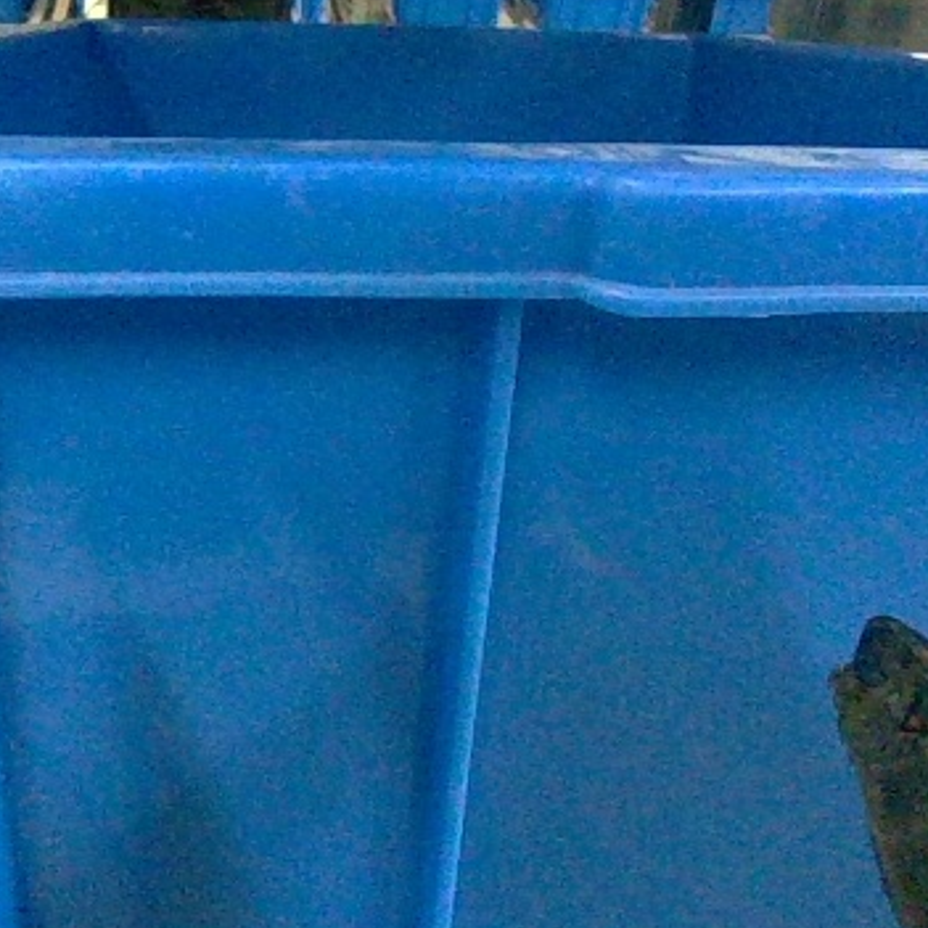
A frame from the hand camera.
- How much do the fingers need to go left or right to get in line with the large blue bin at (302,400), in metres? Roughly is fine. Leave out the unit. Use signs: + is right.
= -0.01
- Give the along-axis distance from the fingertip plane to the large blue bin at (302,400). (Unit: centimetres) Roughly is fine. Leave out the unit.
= 5
